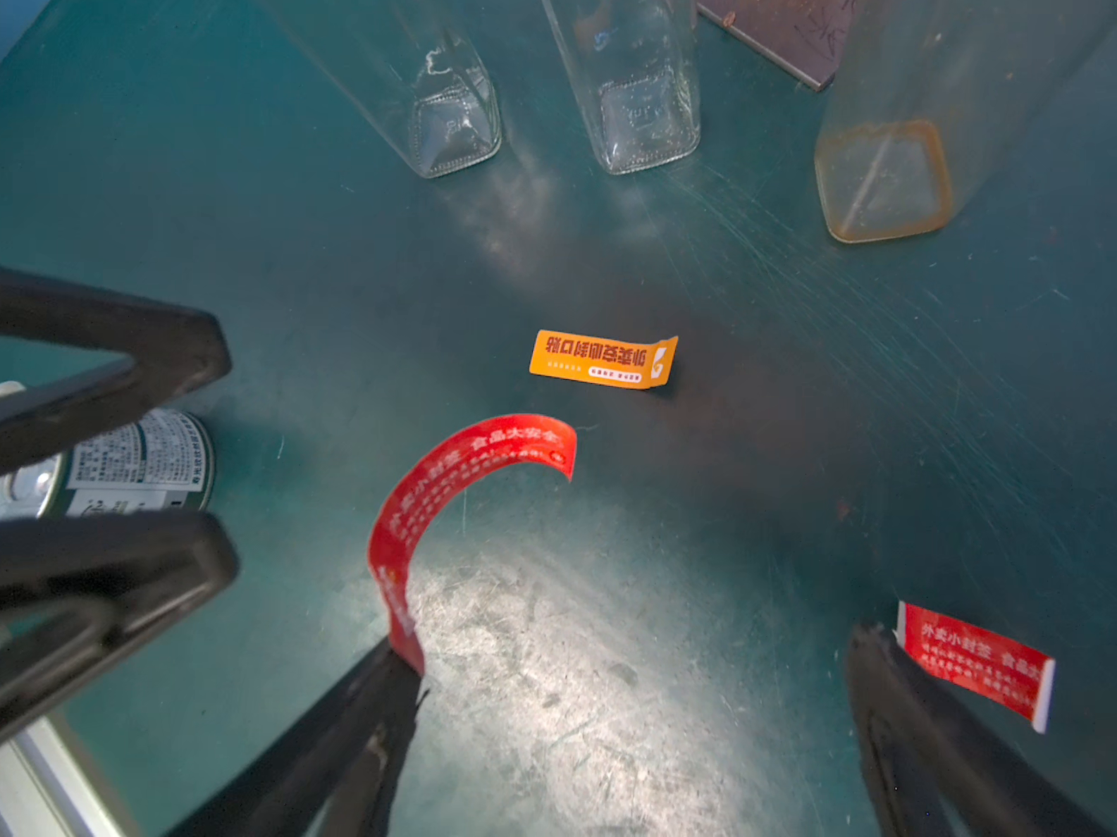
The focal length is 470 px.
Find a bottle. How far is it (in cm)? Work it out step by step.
Position in the image: (624, 34)
Endpoints: (571, 83), (697, 78)
Apparent size = sqrt((697 - 571)^2 + (83 - 78)^2) = 126 px
Physical size: about 5.4 cm
Depth = focal length * physical size / apparent size = 470 * 5.4 / 126 = 20.1 cm
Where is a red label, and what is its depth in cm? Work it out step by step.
Position in the image: (957, 650)
Endpoints: (961, 686), (991, 632)
Apparent size = sqrt((991 - 961)^2 + (686 - 632)^2) = 62 px
Physical size: about 2.1 cm
Depth = focal length * physical size / apparent size = 470 * 2.1 / 62 = 15.9 cm
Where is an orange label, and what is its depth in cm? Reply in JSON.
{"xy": [567, 356], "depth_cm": 23.4}
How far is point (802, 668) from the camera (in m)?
0.19
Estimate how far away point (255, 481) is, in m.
0.25
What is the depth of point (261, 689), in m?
0.23
